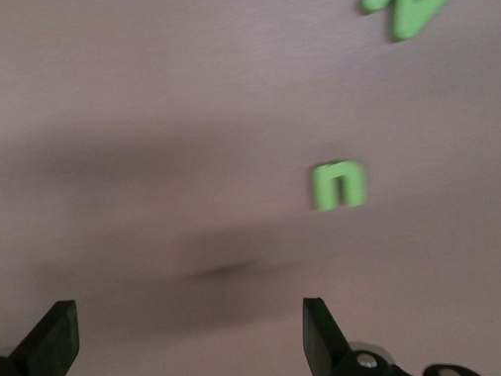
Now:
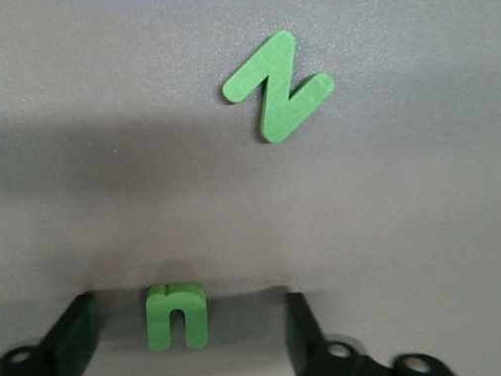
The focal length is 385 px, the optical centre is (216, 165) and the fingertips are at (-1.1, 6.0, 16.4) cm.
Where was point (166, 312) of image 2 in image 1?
[332, 178]
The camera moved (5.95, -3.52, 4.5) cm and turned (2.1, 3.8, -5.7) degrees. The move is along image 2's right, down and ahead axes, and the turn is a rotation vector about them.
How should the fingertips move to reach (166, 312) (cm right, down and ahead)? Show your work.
Match in image 1: (332, 178)
Lens distortion: small
Without the rotation = (332, 178) rotated by (-2.1, -3.8, 5.7) degrees = (302, 202)
Disparity in x = 302 - 166 = 136 px
Pixels from centre = 302 - 216 = 86 px
Depth = (focal length · move right - pixels from centre · move ahead) / disparity = (385 · 5.95 - 86 · 4.5) / 136 = (2290.75 - 387) / 136 = 1903.75 / 136 = 14.0 cm
Right of the camera = (x - centre x) · depth / focal length = (166 - 216) · 14.0 / 385 = -1.8 cm
Down from the camera = (y - centre y) · depth / focal length = (312 - 165) · 14.0 / 385 = 5.3 cm
From the fingertips = (right, down, depth) - fingertips = (-1.8, 5.3, 14.0) - (-1.1, 6.0, 16.4) = (-0.7, -0.7, -2.4) cm
Is that point where the fingertips would close? yes
